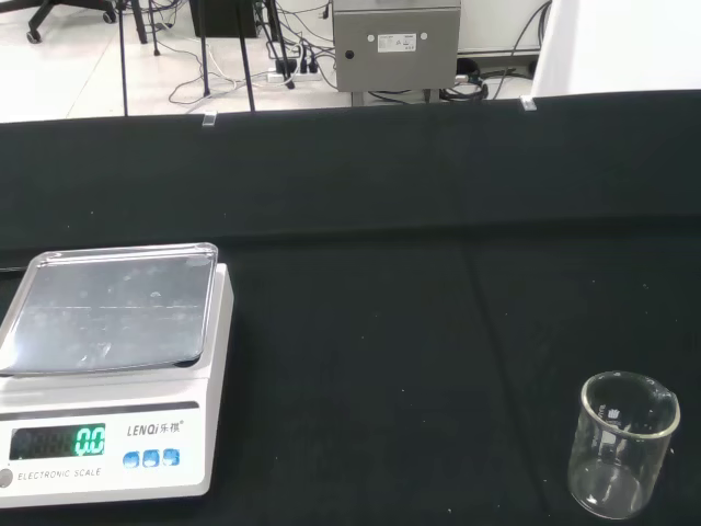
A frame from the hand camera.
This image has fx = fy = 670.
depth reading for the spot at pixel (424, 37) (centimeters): 201.0
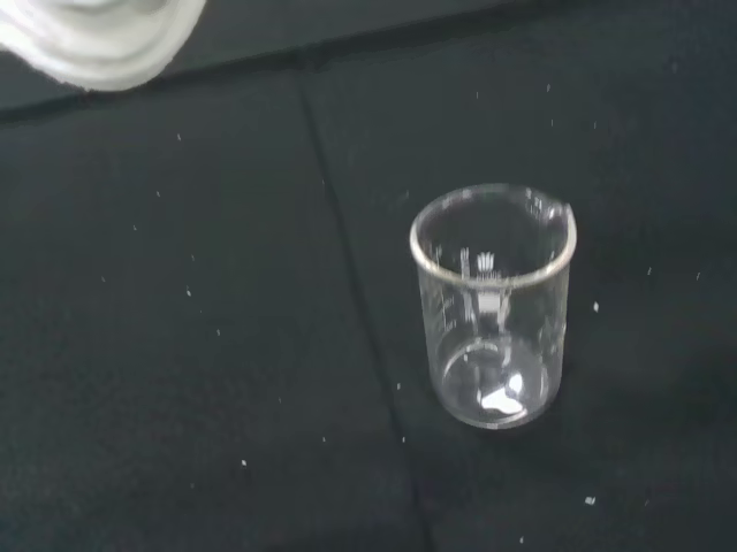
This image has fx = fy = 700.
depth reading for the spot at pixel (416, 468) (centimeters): 32.7
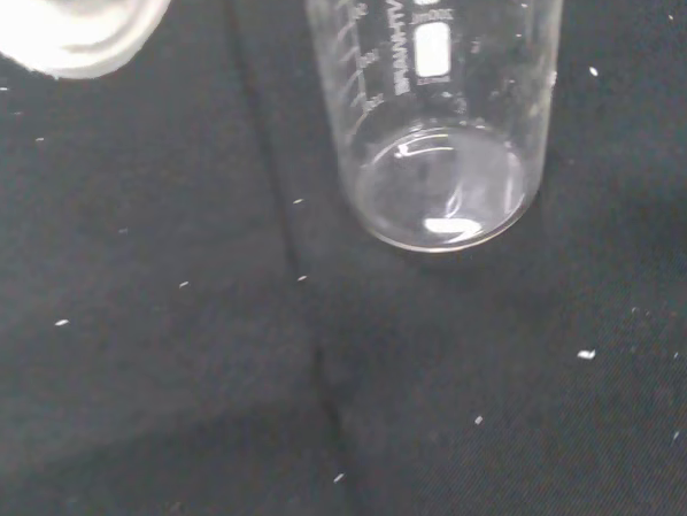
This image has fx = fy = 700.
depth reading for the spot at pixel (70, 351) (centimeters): 21.8
